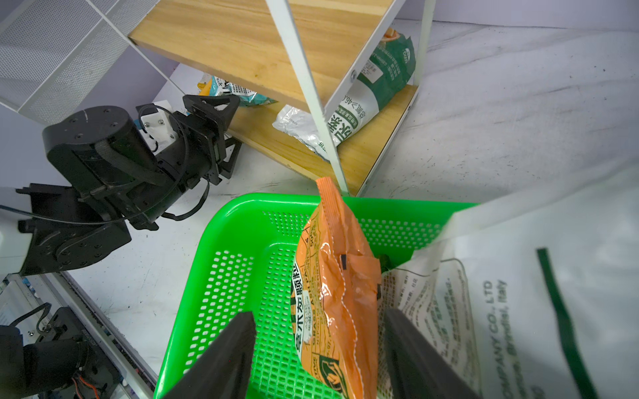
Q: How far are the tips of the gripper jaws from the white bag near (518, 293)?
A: About 0.07 m from the white bag near (518, 293).
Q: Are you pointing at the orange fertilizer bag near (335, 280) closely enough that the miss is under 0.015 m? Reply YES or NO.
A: NO
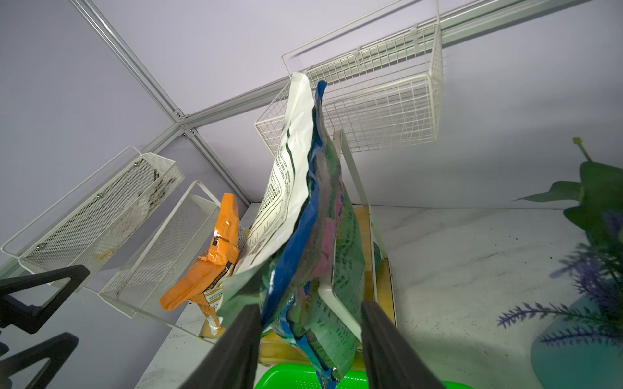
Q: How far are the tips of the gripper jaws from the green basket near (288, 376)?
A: About 0.37 m from the green basket.
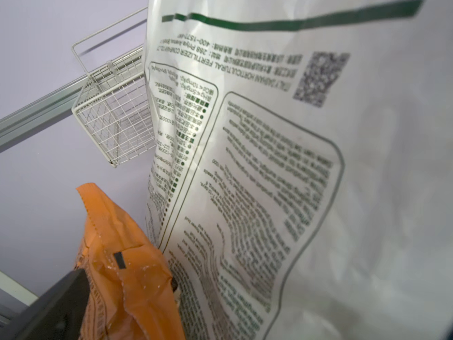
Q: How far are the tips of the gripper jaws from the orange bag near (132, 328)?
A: About 0.04 m from the orange bag.
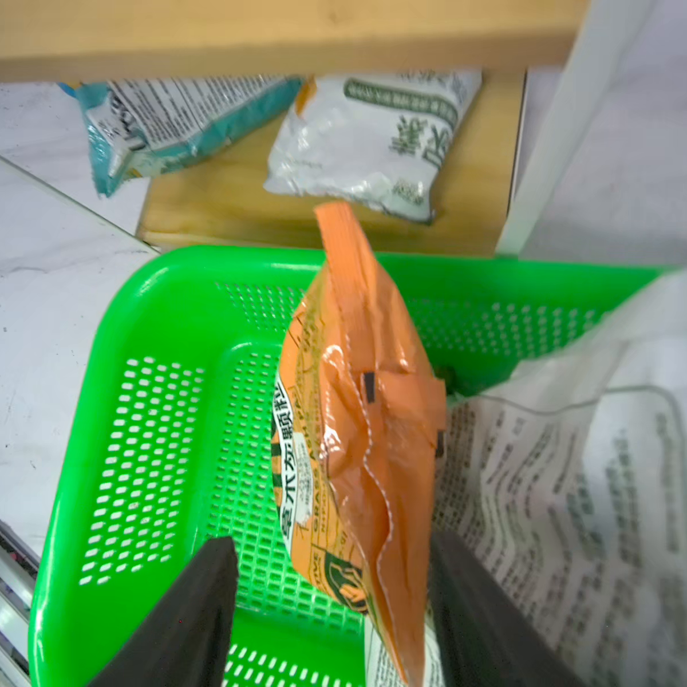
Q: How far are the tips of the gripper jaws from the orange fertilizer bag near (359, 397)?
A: About 0.04 m from the orange fertilizer bag.
